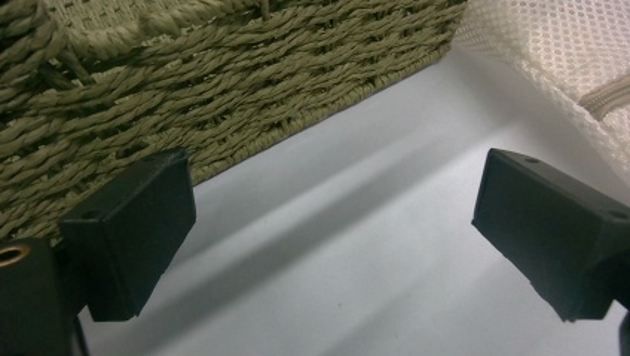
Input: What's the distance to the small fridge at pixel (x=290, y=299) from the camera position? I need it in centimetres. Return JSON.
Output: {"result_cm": null}
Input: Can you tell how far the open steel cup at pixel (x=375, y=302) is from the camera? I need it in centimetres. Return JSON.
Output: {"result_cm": null}
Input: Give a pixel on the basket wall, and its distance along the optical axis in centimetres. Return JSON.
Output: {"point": [184, 95], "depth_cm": 10.9}
